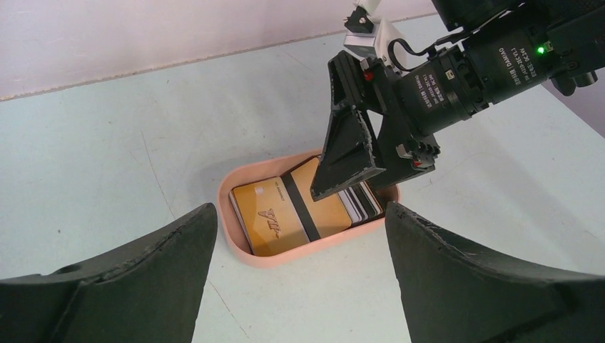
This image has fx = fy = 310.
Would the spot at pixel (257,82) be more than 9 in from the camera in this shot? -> yes
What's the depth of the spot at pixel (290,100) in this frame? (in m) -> 0.435 m
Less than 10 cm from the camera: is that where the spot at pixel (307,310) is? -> no
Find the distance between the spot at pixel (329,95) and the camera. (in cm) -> 45.4 cm
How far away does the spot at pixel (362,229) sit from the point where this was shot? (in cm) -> 31.6 cm
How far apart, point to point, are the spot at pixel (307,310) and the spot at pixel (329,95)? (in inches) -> 11.7 in
